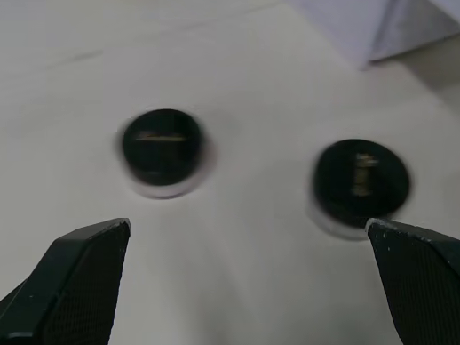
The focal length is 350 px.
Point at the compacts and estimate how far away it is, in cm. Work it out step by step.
Location: (165, 150)
Endpoints: (128, 170), (203, 135)
Apparent size = √((203 - 128)² + (170 - 135)²) = 83 px
Actual size ≈ 5.0 cm
Depth = focal length · actual size / apparent size = 350 · 5.0 / 83 = 21.1 cm
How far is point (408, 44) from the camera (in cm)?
25.9
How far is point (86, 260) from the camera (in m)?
0.070
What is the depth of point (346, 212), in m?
0.179
